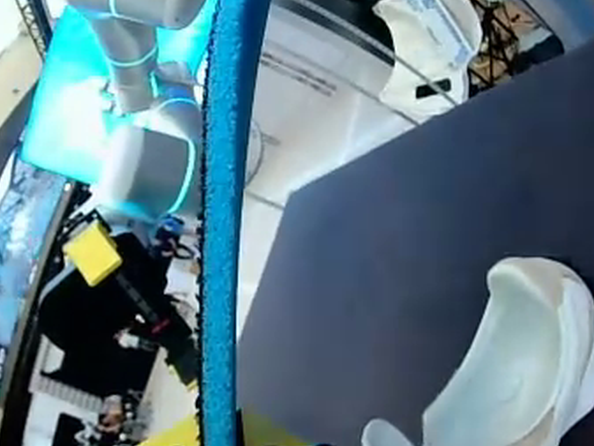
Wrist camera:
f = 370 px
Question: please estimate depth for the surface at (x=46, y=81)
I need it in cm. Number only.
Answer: 122.3

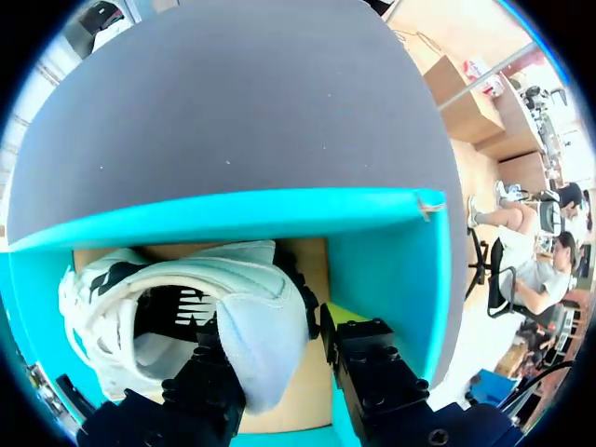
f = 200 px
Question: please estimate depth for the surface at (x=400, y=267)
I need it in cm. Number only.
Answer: 7.1

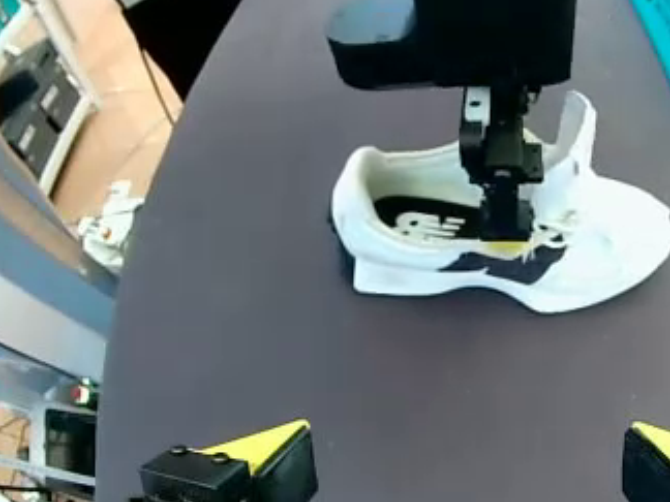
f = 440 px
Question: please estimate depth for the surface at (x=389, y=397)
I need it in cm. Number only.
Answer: 32.9

